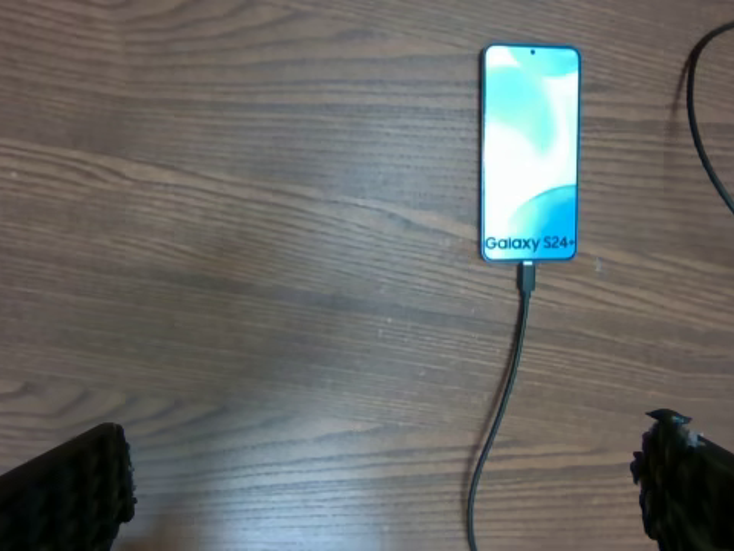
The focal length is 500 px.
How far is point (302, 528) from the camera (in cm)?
37.6
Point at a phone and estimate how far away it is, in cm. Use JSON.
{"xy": [531, 74], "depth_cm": 36.0}
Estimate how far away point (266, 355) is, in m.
0.361
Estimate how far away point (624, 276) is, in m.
0.393
